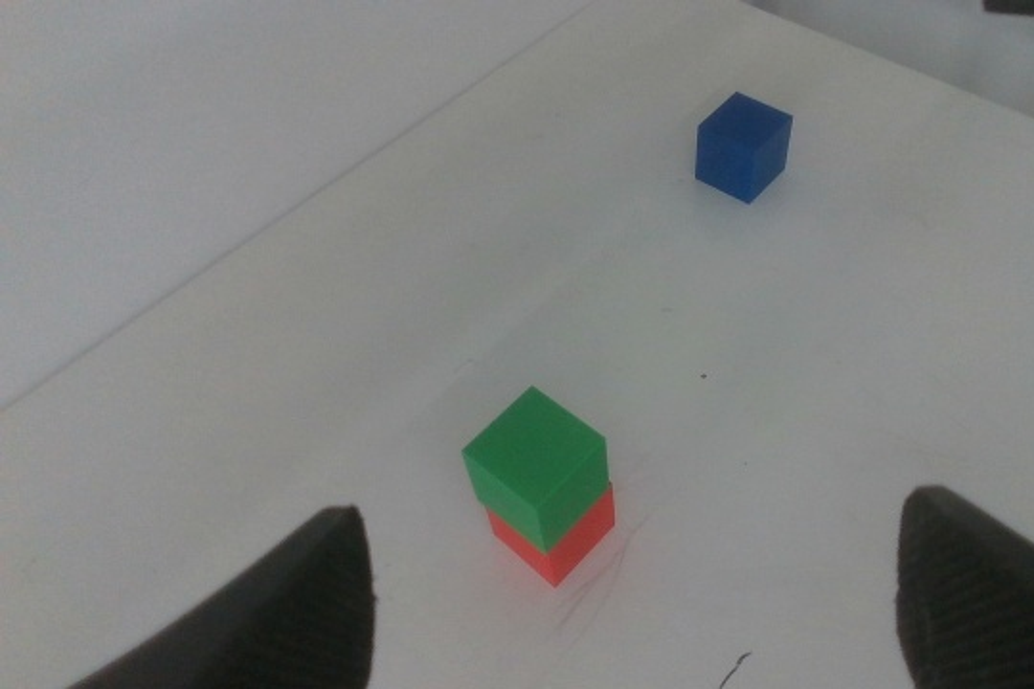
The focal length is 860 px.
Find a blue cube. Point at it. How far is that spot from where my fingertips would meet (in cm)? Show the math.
Where the fingertips would meet: at (649, 557), depth ~ 11.9 cm
Blue cube: at (743, 146), depth ~ 63.2 cm
Forward = object depth - fingertip depth = 63.2 - 11.9 = 51.3 cm
Right of the fingertips ~ 8.5 cm
Down from the fingertips ~ -17.6 cm
Distance = sqrt(forward**2 + right**2 + down**2) = sqrt(51.3**2 + 8.5**2 + (-17.6)**2) = 54.9 cm
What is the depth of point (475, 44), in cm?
70.9
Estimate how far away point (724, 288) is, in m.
0.62
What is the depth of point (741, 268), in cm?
62.8
